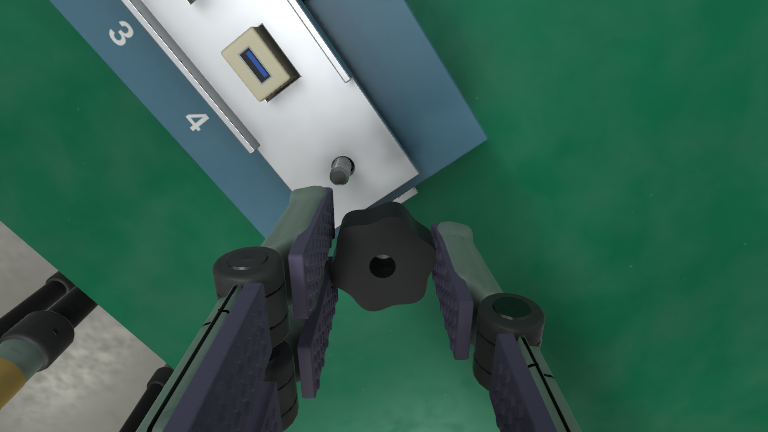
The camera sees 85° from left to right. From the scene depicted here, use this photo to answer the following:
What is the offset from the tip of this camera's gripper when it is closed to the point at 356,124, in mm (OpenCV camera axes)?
(-11, -56, 46)

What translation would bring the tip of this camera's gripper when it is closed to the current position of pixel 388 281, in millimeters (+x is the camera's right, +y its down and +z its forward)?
(2, 4, 7)

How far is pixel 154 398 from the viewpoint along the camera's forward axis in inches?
31.95

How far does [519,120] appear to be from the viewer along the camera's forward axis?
24.7cm

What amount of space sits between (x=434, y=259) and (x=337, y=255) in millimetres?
31

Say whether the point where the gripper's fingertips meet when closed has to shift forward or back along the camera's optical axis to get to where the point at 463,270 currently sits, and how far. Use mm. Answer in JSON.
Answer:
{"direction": "back", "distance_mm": 18}

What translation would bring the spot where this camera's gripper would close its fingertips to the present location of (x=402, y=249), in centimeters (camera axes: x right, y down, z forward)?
(0.6, -0.7, 0.2)

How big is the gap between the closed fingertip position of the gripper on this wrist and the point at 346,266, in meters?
0.013

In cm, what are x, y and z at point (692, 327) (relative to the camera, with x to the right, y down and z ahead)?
(22.7, 8.2, 30.9)

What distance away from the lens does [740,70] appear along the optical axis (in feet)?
0.779

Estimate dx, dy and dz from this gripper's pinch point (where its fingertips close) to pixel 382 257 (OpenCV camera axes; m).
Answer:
(0.000, -0.003, 0.019)

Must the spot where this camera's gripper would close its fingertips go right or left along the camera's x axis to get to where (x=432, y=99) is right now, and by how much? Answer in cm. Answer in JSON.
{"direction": "right", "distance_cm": 2.2}

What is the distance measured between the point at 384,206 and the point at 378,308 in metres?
0.035

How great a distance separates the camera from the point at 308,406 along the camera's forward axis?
33.7 cm

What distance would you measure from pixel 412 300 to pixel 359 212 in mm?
35

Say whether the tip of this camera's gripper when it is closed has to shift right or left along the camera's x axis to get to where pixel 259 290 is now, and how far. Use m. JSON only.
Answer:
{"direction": "left", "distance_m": 0.024}

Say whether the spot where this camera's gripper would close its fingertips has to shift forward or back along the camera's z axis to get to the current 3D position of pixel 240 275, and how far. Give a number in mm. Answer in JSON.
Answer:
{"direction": "back", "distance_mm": 46}

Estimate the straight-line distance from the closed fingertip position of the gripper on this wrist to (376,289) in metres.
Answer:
0.011

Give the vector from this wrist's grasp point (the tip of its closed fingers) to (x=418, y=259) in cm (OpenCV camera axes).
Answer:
(1.1, -0.4, 0.3)

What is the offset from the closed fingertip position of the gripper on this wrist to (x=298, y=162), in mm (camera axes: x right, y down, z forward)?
(-37, -41, 52)
